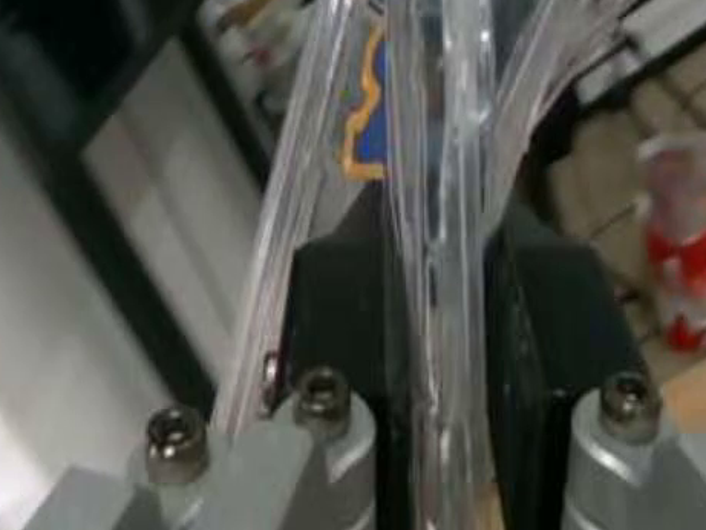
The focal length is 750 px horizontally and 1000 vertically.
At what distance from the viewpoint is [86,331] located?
0.87 metres

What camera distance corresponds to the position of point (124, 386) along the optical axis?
2.929ft

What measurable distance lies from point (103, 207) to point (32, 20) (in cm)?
15.7

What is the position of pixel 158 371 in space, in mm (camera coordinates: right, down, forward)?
(-219, 90, 859)

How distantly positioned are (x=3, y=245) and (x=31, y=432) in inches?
6.01

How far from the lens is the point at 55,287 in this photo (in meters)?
0.84

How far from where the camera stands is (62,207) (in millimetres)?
764

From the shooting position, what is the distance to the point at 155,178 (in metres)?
1.03

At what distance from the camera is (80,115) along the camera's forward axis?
0.77 m

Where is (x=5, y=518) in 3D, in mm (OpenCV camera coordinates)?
(-334, 182, 738)

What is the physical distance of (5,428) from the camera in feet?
2.38

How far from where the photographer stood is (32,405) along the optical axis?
764 millimetres

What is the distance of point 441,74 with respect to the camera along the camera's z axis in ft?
0.39

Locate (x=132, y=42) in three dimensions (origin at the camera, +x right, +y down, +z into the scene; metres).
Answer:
(-0.247, -0.188, 0.836)
